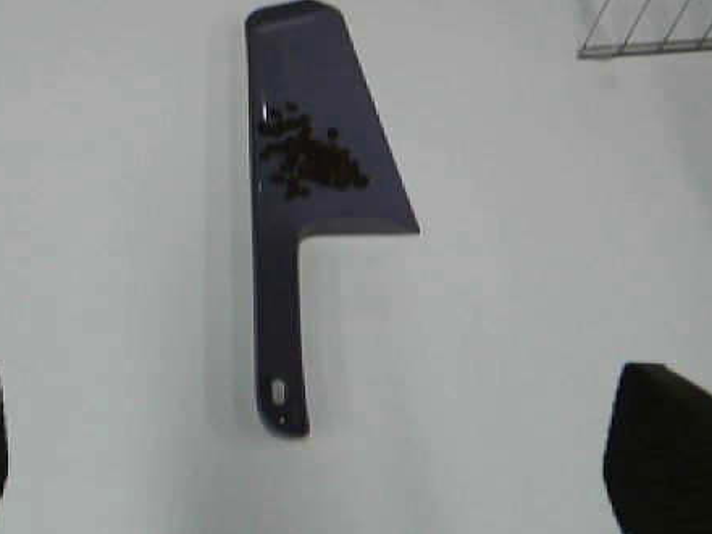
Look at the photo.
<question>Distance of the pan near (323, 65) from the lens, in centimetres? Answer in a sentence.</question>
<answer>The distance between the lens and the pan near (323, 65) is 60.7cm.</answer>
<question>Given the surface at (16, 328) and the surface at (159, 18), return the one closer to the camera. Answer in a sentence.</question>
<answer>Between the surface at (159, 18) and the surface at (16, 328), the nearer to the camera turns out to be the surface at (16, 328).</answer>
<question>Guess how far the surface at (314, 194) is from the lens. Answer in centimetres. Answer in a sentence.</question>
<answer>The estimated depth of the surface at (314, 194) from the camera is 55.3cm.</answer>
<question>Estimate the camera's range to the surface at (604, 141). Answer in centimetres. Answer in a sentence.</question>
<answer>The surface at (604, 141) sits 61.5cm from the camera.</answer>
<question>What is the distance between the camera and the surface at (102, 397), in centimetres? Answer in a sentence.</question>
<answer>From the lens, the surface at (102, 397) is about 46.7cm away.</answer>
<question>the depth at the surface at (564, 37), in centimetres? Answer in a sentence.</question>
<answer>The range from the camera to the surface at (564, 37) is 65.8cm.</answer>
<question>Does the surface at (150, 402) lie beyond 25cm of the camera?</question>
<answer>Yes</answer>
